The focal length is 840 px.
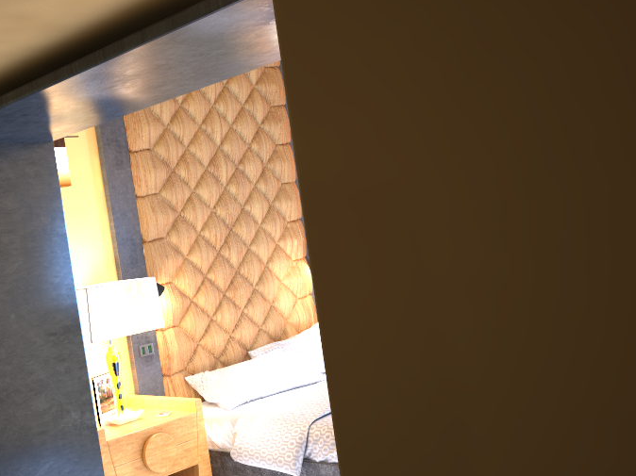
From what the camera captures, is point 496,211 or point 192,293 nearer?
point 496,211

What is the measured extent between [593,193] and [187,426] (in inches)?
161

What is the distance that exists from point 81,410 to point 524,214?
3027mm

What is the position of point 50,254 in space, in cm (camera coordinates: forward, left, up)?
(352, 115, -7)

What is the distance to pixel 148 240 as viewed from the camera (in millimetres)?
5362

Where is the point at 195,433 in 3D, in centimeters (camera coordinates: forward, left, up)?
(470, 70, -111)

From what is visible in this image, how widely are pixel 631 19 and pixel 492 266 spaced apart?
0.29m

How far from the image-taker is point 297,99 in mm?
1105

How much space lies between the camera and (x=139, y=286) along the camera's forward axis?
183 inches

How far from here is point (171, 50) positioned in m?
2.30

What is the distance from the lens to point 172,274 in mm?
5454

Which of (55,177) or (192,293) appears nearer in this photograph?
(55,177)

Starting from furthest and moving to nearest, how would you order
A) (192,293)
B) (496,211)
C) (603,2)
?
(192,293), (496,211), (603,2)

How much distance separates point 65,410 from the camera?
3.50 meters

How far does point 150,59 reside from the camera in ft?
7.77

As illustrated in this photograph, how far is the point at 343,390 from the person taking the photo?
1.10 metres

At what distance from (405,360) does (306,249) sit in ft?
17.7

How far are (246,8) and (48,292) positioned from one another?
194cm

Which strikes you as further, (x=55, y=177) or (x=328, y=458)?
(x=328, y=458)

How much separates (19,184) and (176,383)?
2.28 metres

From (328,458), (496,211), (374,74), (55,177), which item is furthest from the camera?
(328,458)

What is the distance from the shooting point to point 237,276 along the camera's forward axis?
231 inches

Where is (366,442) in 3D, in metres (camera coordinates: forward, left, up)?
(1.09, -0.06, -0.27)
